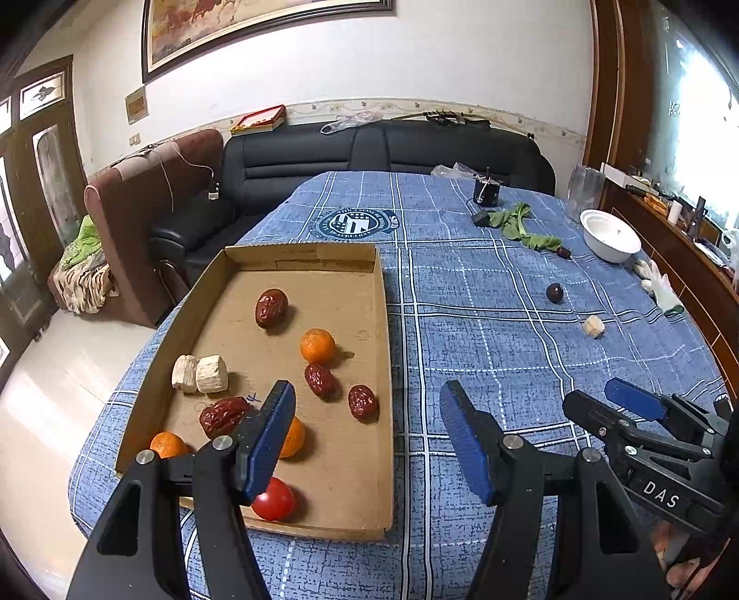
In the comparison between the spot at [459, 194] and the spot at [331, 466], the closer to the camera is the spot at [331, 466].
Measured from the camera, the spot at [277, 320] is 277 mm away.
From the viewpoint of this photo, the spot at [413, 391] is 233 mm away.
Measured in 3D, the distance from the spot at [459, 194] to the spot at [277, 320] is 530 mm.
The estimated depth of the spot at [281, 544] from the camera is 129 mm.
